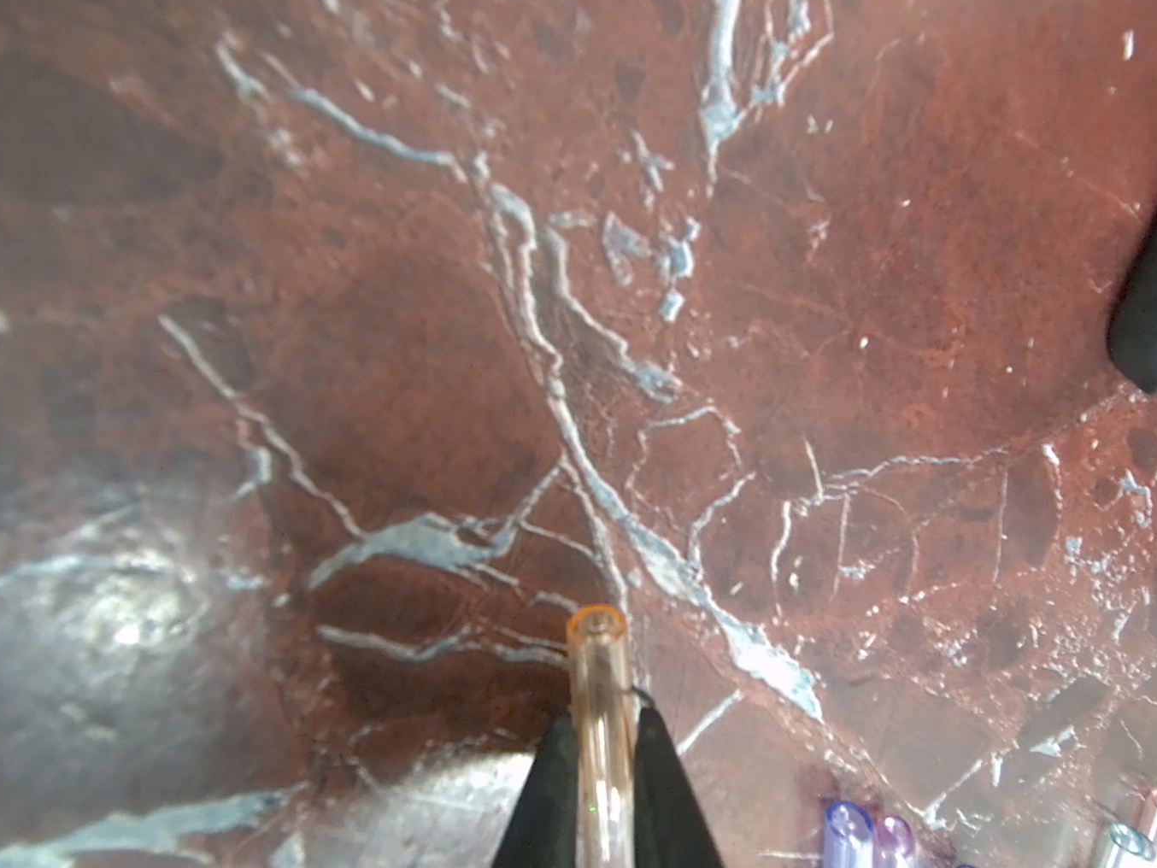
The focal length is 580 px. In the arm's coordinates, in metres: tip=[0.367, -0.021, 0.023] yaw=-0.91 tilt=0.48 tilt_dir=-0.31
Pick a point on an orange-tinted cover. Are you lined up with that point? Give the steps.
Orange-tinted cover: pixel (599, 750)
Where the gripper would land: (602, 730)
Offset right in the image: about 0.000 m
Offset up in the image: about -0.004 m
Image right, in the arm's axes = (cos(yaw), sin(yaw)) = (cos(-0.91), sin(-0.91)) = (0.614, -0.790)
Image up, in the arm's axes = (-sin(yaw), cos(yaw)) = (0.790, 0.614)
Move = offset right * image right + offset up * image up = 0.000 * (0.614, -0.790) + (-0.004) * (0.790, 0.614) = (-0.003, -0.002) m
Goal = tip + move = (0.367, -0.021) + (-0.003, -0.002) = (0.364, -0.023) m
Distance to move = sqrt((-0.003)^2 + (-0.002)^2) = 0.004 m
Lined up (within 0.02 m)? 0.004 < 0.02, so yes
